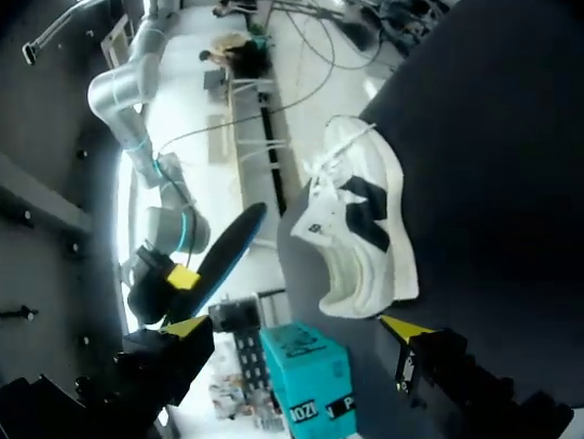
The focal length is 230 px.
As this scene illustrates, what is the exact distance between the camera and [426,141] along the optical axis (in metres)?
0.220

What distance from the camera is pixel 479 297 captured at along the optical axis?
0.535 feet

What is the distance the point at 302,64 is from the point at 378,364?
2.842 meters

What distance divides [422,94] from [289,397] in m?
0.584

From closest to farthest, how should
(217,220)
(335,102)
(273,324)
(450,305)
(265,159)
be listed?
(450,305) → (335,102) → (273,324) → (217,220) → (265,159)

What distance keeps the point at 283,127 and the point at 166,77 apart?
2994mm

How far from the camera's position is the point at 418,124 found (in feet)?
0.743

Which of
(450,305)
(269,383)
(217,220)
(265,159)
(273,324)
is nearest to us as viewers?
(450,305)

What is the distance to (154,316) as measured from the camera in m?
0.271

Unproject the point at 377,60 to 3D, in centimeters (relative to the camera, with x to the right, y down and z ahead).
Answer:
(36.6, -70.6, 77.1)

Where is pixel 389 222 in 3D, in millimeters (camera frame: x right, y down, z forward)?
(121, 2, 267)

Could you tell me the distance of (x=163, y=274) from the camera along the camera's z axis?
0.281 metres

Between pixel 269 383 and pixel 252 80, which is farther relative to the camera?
pixel 252 80

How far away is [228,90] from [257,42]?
112.0 centimetres

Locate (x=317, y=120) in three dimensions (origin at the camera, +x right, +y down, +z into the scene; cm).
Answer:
(25.8, -100.4, 215.2)

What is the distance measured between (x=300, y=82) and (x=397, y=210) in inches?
105.30

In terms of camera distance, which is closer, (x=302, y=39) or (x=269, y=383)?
(x=302, y=39)

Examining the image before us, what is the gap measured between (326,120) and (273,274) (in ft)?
6.984

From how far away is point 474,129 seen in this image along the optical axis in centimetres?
15.5

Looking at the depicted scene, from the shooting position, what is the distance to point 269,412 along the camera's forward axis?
2.449 meters

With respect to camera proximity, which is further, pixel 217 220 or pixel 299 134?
pixel 217 220

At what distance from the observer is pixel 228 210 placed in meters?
3.280

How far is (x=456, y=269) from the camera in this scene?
0.644 feet
